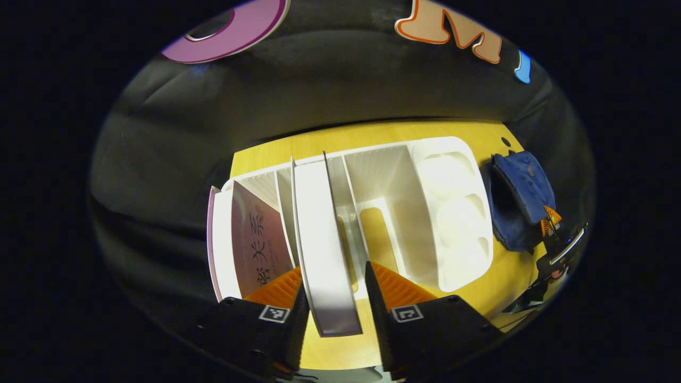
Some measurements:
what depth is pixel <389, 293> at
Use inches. About 3.4 in.
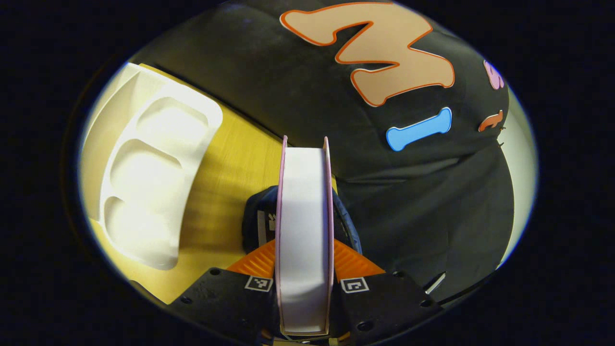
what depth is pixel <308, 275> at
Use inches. About 3.3 in.
